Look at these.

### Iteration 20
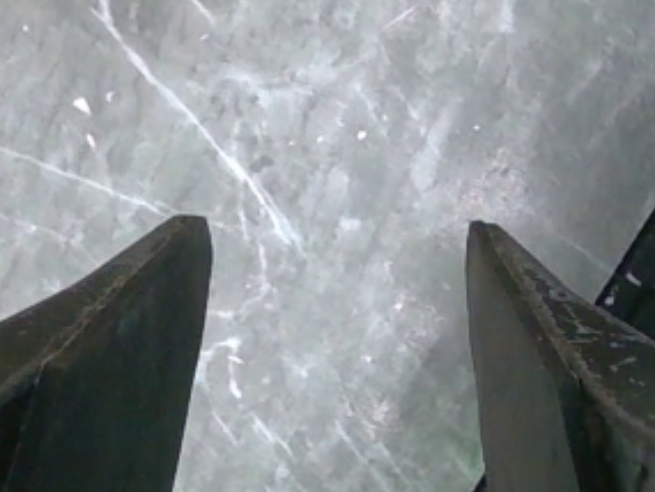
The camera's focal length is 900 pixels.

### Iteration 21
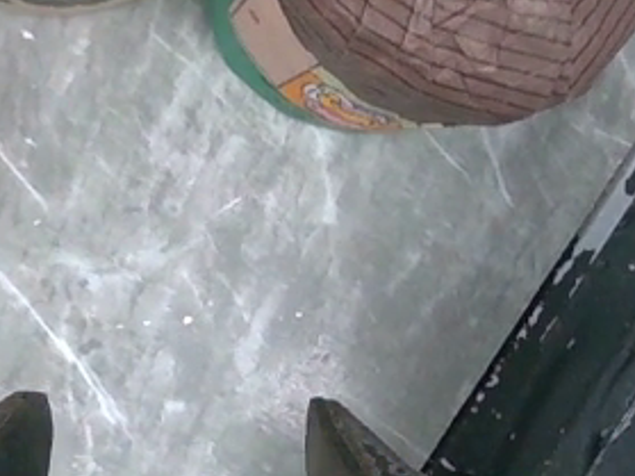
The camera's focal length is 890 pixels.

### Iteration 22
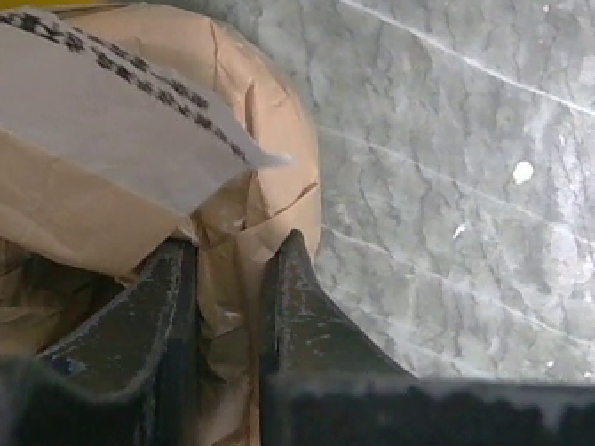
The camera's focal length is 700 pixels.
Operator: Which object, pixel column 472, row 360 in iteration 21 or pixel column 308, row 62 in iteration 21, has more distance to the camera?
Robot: Seen from the camera, of pixel column 472, row 360 in iteration 21 and pixel column 308, row 62 in iteration 21 the further one is pixel column 472, row 360 in iteration 21.
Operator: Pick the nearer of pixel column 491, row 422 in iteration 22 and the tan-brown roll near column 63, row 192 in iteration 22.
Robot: Checking pixel column 491, row 422 in iteration 22 against the tan-brown roll near column 63, row 192 in iteration 22, the one with less depth is pixel column 491, row 422 in iteration 22.
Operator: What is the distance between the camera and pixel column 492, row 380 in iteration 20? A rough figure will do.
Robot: The distance from the camera to pixel column 492, row 380 in iteration 20 is 13 centimetres.
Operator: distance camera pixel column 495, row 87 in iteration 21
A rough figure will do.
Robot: The camera is separated from pixel column 495, row 87 in iteration 21 by 24 centimetres.
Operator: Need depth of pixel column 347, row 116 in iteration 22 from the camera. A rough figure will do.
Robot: The range from the camera to pixel column 347, row 116 in iteration 22 is 24 centimetres.
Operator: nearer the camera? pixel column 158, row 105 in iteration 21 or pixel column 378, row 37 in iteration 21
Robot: Between pixel column 158, row 105 in iteration 21 and pixel column 378, row 37 in iteration 21, the one that comes first in depth is pixel column 378, row 37 in iteration 21.
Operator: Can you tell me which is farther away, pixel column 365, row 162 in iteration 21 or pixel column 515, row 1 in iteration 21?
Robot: Of the two, pixel column 365, row 162 in iteration 21 and pixel column 515, row 1 in iteration 21, the farther is pixel column 365, row 162 in iteration 21.
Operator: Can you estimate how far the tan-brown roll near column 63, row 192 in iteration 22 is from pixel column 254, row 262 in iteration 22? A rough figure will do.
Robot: The straight-line distance between pixel column 254, row 262 in iteration 22 and the tan-brown roll near column 63, row 192 in iteration 22 is 4 centimetres.
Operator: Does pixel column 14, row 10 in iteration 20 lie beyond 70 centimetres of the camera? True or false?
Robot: False
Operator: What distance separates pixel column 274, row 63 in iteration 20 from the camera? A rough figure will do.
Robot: The camera sees pixel column 274, row 63 in iteration 20 at a depth of 33 centimetres.
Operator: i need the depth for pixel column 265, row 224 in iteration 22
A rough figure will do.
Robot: Along the camera's viewing axis, pixel column 265, row 224 in iteration 22 is 12 centimetres out.
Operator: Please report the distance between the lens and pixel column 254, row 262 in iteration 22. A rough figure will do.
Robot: The camera sees pixel column 254, row 262 in iteration 22 at a depth of 12 centimetres.
